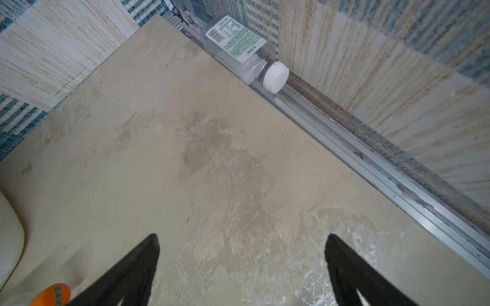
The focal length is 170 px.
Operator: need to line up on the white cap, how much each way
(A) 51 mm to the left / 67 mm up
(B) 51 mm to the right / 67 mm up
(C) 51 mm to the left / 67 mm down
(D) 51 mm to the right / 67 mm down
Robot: B
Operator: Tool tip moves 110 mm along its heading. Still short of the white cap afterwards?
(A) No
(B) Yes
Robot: B
